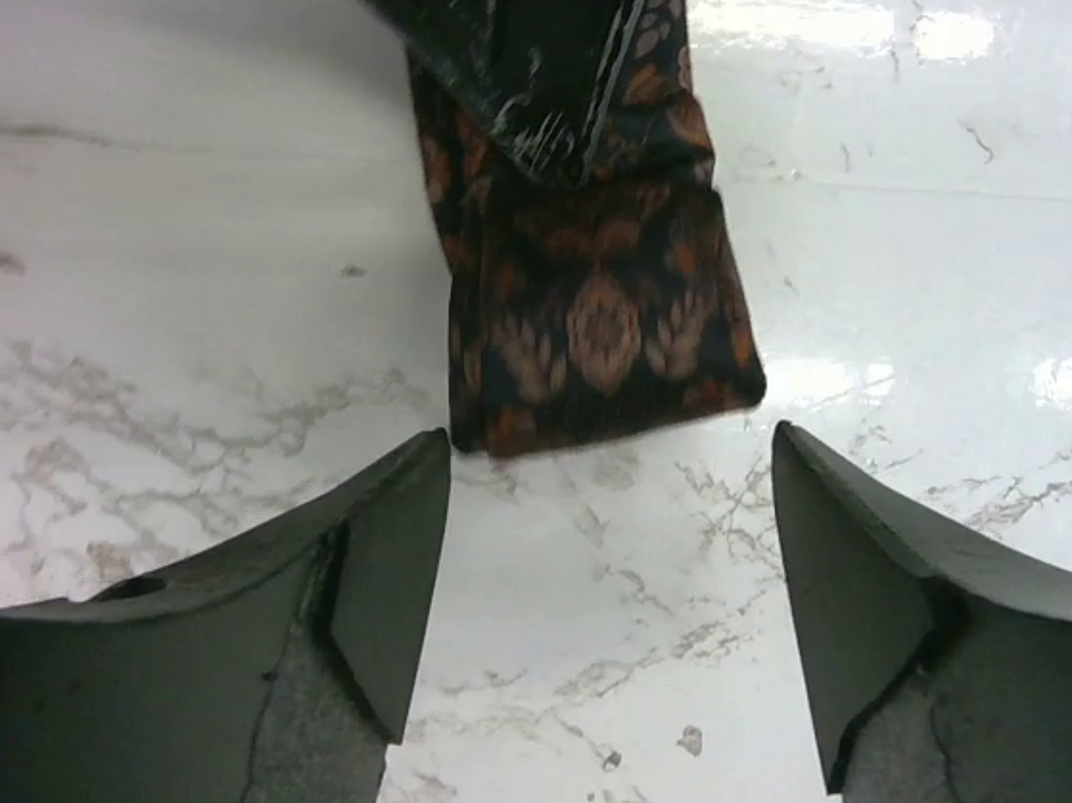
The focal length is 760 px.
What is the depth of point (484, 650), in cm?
21.4
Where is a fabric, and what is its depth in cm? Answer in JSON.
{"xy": [599, 324], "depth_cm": 15.4}
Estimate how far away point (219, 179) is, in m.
0.177
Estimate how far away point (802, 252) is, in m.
0.196
